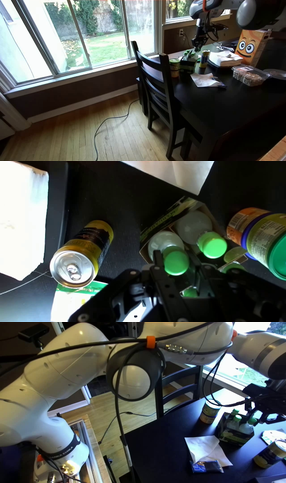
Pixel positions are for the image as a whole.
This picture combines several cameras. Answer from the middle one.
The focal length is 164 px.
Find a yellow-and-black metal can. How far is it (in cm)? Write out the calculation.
Position in the image: (82, 250)
Opposite edges: (70, 239), (98, 271)
Size in the image = √((98 − 70)² + (271 − 239)²) = 43 px
Actual size ≈ 5.8 cm
Depth = focal length × actual size ÷ size in the image = 164 × 5.8 ÷ 43 = 22.1 cm
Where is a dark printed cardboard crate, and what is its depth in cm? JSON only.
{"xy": [165, 219], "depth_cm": 26.9}
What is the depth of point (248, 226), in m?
0.278
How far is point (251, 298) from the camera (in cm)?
11.1
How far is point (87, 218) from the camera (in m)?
0.328
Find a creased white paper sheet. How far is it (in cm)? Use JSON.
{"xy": [178, 174], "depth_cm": 28.9}
